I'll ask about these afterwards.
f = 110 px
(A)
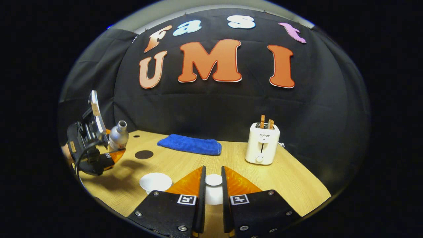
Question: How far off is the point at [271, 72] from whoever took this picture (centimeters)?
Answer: 45.1 cm.

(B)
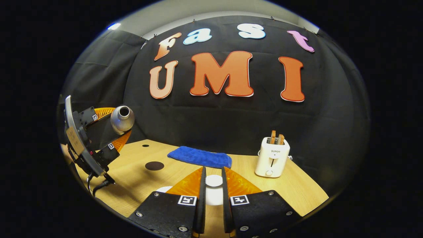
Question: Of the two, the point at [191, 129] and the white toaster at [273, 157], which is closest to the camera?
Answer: The white toaster at [273, 157].

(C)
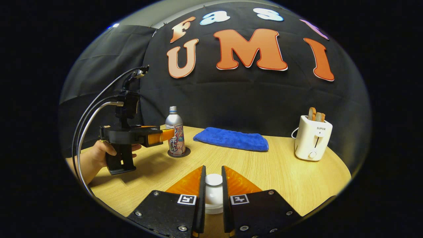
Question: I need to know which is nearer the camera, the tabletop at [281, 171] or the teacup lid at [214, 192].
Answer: The teacup lid.

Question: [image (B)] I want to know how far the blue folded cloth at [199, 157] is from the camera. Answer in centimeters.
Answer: 57.8 cm.

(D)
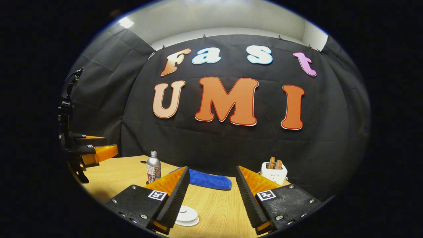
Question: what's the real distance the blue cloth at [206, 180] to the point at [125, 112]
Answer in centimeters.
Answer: 117.6 cm.

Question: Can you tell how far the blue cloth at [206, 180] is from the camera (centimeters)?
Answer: 53.1 cm.

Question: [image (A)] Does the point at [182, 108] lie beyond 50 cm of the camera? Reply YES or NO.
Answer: YES.

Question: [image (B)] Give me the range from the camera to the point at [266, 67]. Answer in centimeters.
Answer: 46.5 cm.

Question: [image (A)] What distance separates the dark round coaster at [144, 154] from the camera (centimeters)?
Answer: 43.5 cm.

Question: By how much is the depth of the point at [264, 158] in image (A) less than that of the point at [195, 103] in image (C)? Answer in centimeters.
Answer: 33.5 cm.

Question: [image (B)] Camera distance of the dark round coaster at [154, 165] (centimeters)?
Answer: 44.4 cm.

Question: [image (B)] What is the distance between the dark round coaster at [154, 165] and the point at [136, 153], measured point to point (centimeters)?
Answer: 22.6 cm.

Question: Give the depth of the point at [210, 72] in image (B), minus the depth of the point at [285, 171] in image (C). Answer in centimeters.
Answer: 34.7 cm.

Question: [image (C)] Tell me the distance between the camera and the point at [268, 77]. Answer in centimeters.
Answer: 43.9 cm.

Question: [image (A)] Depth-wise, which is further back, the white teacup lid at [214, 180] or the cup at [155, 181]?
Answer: The cup.

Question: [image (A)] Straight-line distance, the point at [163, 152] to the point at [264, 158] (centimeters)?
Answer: 48.8 cm.

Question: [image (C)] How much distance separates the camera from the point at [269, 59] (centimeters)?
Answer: 38.8 cm.

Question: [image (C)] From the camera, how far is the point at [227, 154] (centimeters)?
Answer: 41.0 cm.

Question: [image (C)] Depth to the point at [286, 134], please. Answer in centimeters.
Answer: 49.7 cm.

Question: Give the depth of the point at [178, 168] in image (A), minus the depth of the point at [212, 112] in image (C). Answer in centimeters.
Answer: -29.8 cm.

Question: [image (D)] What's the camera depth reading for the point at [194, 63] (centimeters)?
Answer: 77.9 cm.

